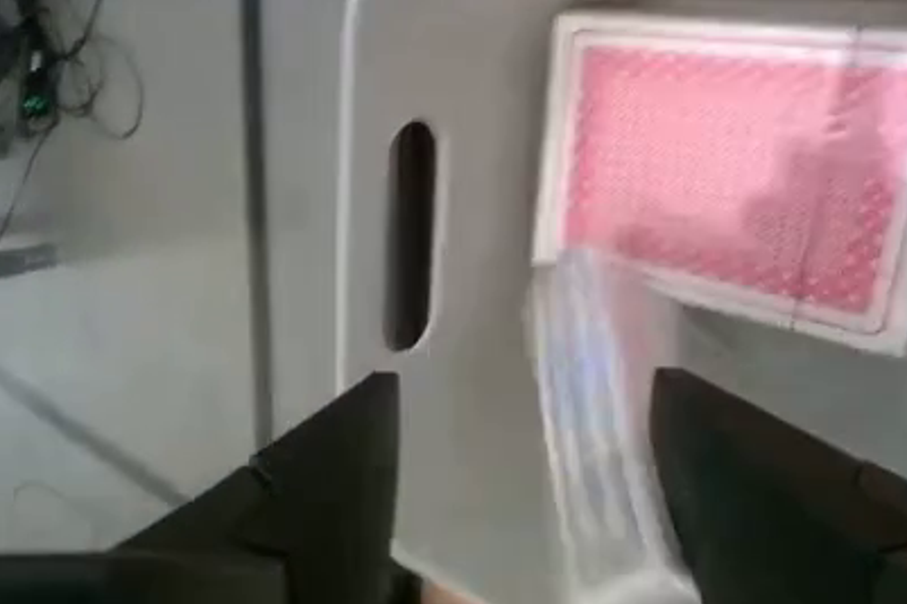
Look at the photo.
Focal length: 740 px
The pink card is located 0.09 meters from the end effector's fingertips.
